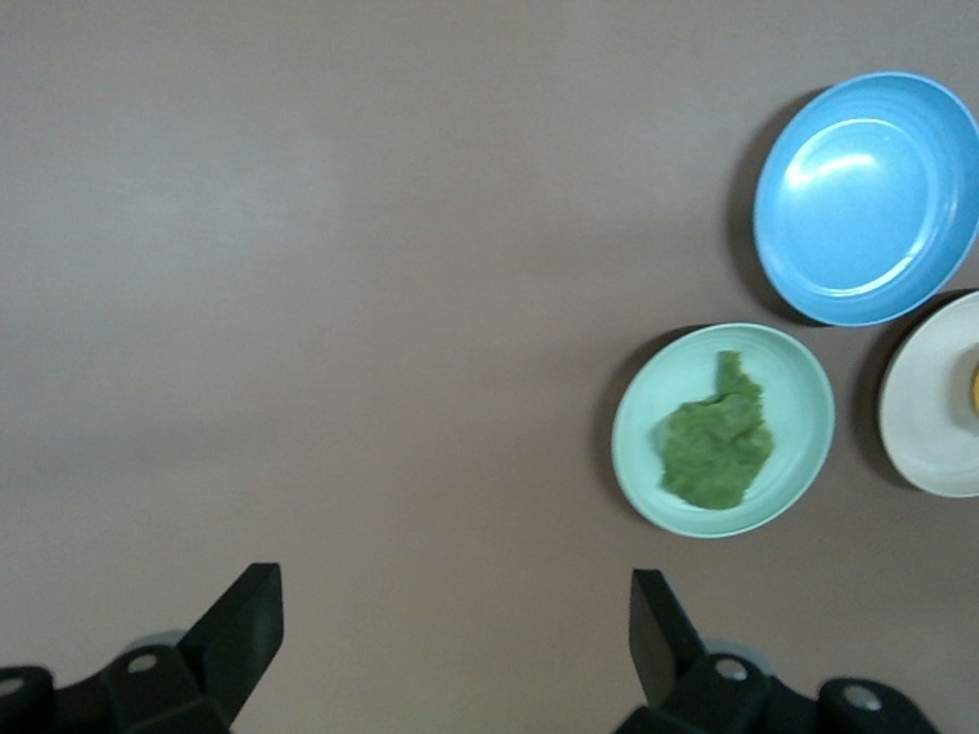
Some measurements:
Tell me how wide the mint green plate is. Use a full sentence.
From the image, the width of the mint green plate is estimated at 0.199 meters.

Estimate the camera's range to the mint green plate. Use a full sentence.
The distance between the camera and the mint green plate comes out to 0.512 meters.

